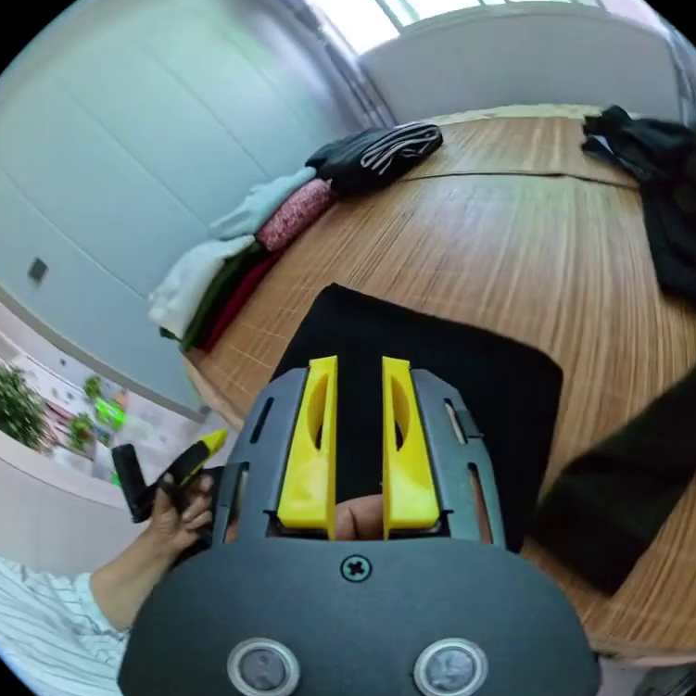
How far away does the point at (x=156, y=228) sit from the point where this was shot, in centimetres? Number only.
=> 150.1
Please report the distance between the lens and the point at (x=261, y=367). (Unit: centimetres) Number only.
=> 66.0
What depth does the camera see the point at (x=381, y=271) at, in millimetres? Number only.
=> 606
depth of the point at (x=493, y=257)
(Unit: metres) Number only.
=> 0.455
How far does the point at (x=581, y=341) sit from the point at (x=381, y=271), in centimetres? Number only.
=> 44.5
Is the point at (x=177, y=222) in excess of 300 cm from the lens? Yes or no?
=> no
